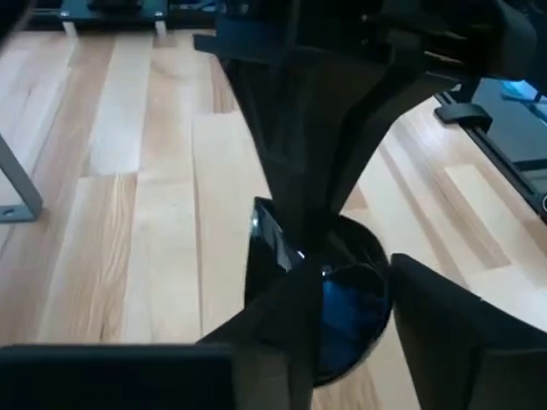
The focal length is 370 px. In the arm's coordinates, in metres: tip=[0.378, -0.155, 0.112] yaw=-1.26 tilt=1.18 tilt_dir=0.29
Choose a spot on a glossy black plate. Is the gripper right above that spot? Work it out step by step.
Glossy black plate: at (345, 302)
Where the gripper would land: (359, 272)
Gap right in the image ≈ -0.004 m
Gap up in the image ≈ -0.009 m
Image right, in the arm's axes = (cos(yaw), sin(yaw)) = (cos(-1.26), sin(-1.26)) = (0.306, -0.952)
Image up, in the arm's axes = (-sin(yaw), cos(yaw)) = (0.952, 0.306)
Move = gap right * image right + gap up * image up = -0.004 * (0.306, -0.952) + (-0.009) * (0.952, 0.306) = (-0.010, 0.001) m
Goal = tip + move = (0.378, -0.155) + (-0.010, 0.001) = (0.368, -0.154) m
Distance to move = sqrt((-0.010)^2 + 0.001^2) = 0.010 m
Lined up (within 0.02 m)? 0.010 < 0.02, so yes
